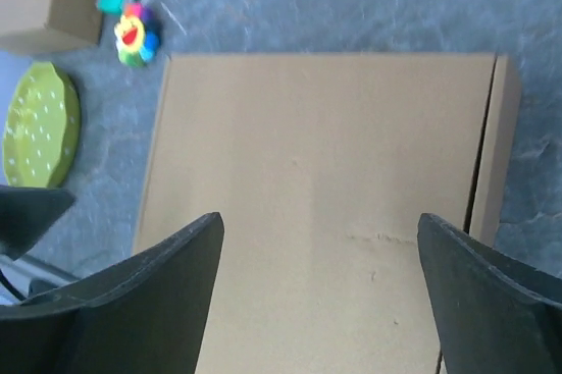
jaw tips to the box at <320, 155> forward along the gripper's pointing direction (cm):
7.5
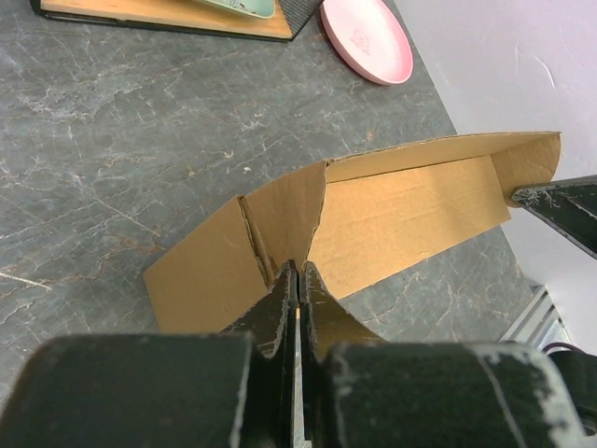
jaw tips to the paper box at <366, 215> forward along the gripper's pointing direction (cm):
5.9
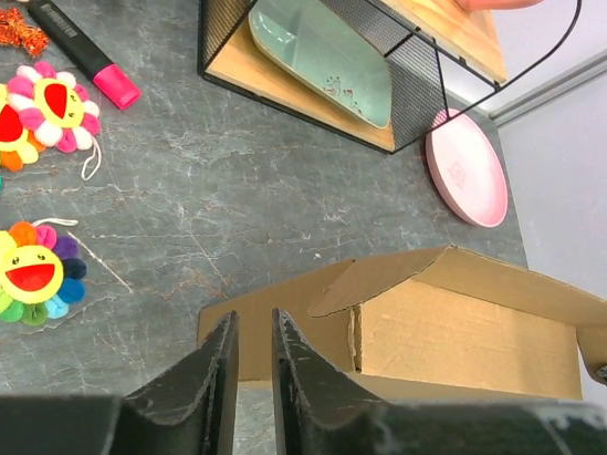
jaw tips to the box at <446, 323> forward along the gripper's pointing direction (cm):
6.2
